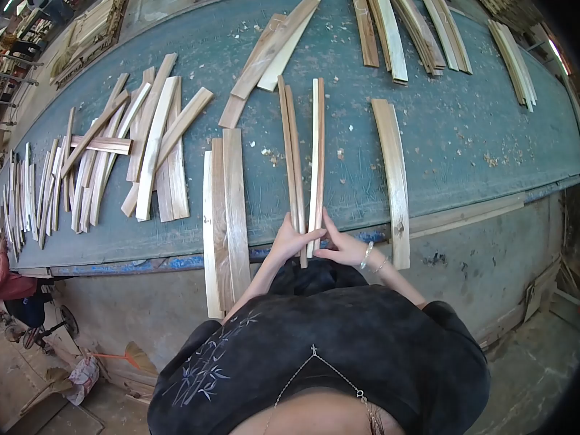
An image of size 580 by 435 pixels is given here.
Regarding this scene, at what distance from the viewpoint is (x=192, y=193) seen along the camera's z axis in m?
0.543

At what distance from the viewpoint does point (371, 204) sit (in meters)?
0.511

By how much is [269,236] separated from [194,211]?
0.208 m

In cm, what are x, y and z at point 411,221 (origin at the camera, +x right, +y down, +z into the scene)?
(31.8, 0.9, 52.0)

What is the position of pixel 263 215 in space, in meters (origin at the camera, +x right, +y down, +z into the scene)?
(-0.063, -0.005, 0.528)

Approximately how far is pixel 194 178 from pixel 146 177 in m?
0.135

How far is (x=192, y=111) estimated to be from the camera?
0.491 meters

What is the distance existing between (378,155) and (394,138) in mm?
64

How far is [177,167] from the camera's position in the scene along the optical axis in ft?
1.702

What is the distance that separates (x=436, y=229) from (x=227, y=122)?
633mm

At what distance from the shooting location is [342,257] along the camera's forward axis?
39.8 cm

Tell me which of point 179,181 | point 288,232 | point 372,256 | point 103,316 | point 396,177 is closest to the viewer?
point 372,256

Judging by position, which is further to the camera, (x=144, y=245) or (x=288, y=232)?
(x=144, y=245)

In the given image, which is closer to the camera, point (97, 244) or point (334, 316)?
point (334, 316)

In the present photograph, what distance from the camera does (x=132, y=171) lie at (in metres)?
0.497

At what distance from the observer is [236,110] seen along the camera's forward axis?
503mm

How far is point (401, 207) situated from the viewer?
1.531 ft

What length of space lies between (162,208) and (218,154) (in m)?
0.213

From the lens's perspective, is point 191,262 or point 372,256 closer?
point 372,256

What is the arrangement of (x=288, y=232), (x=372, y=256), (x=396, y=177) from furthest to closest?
(x=396, y=177) → (x=288, y=232) → (x=372, y=256)

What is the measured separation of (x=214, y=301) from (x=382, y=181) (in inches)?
19.69

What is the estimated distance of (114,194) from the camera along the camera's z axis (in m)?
0.544

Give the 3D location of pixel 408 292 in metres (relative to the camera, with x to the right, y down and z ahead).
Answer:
(0.213, 0.131, 0.339)
